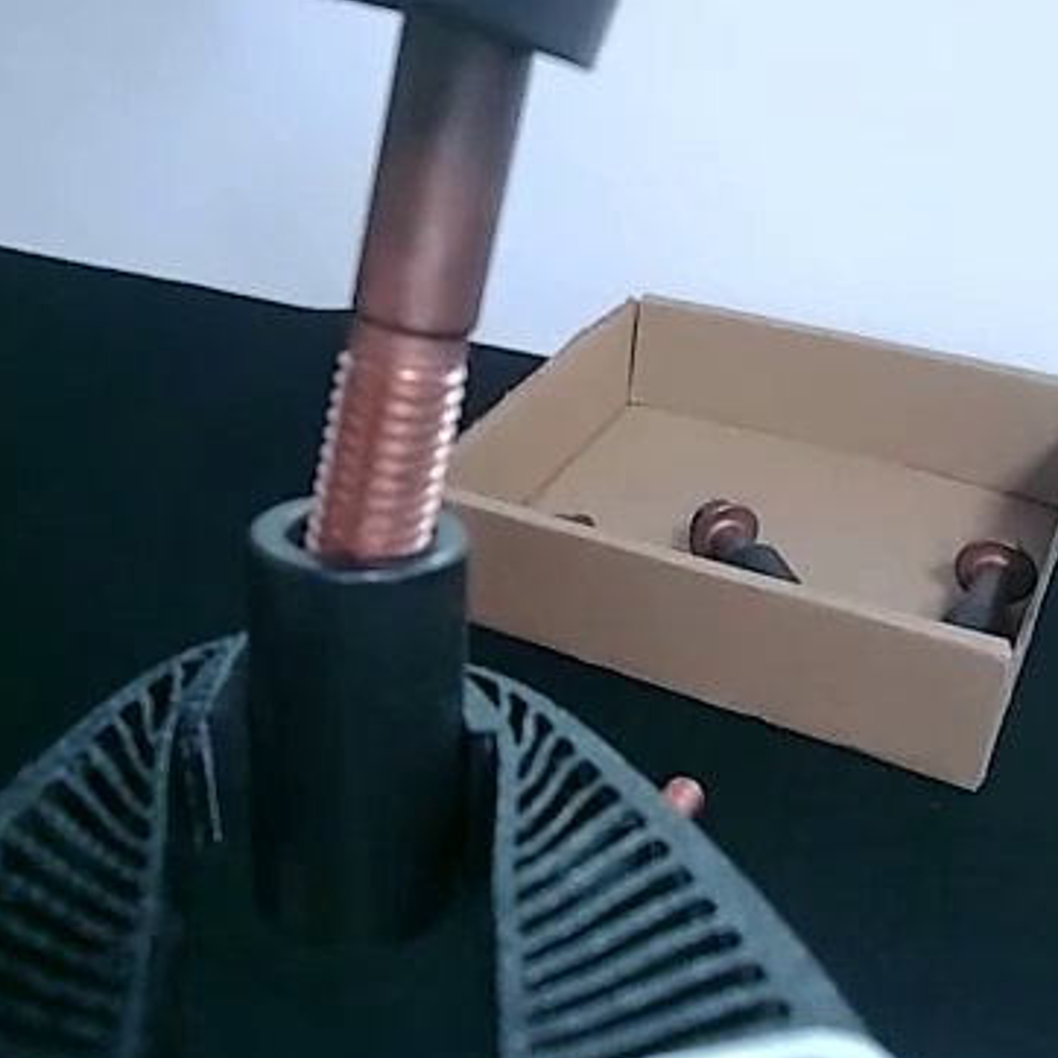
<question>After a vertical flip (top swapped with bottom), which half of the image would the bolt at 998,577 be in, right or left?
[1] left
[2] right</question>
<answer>[2]</answer>
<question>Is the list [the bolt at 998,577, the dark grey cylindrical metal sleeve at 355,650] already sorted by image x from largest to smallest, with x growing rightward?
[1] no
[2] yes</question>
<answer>[2]</answer>
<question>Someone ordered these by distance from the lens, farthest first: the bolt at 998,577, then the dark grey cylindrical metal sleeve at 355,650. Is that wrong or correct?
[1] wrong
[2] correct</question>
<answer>[2]</answer>
